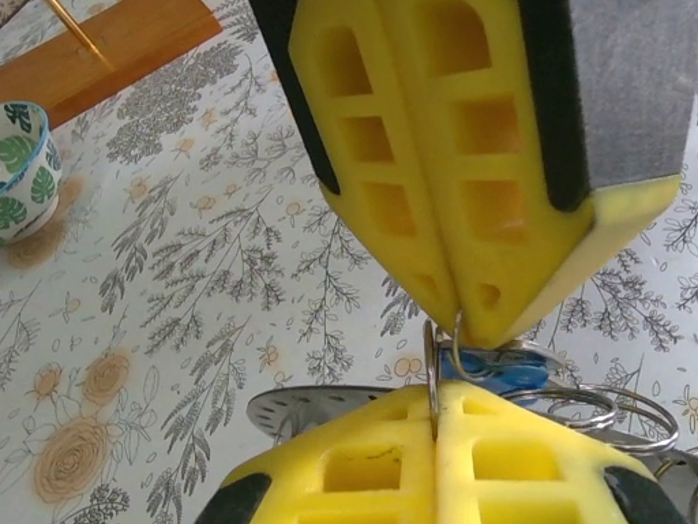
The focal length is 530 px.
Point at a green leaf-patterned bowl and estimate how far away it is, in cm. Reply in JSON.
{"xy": [15, 187], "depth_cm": 33.0}
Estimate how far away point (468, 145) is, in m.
0.071
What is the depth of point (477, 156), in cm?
6.9
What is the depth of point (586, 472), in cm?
6.3
